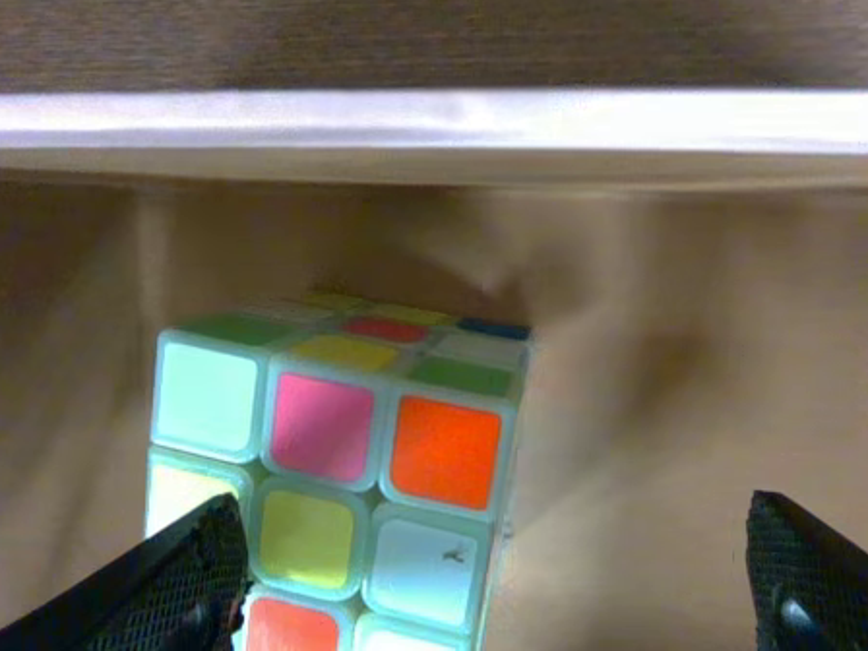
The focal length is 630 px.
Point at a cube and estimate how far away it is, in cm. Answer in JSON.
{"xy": [332, 487], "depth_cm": 10.0}
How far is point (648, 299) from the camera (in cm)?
14.0
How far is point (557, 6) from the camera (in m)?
0.14
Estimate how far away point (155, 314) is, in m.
0.16
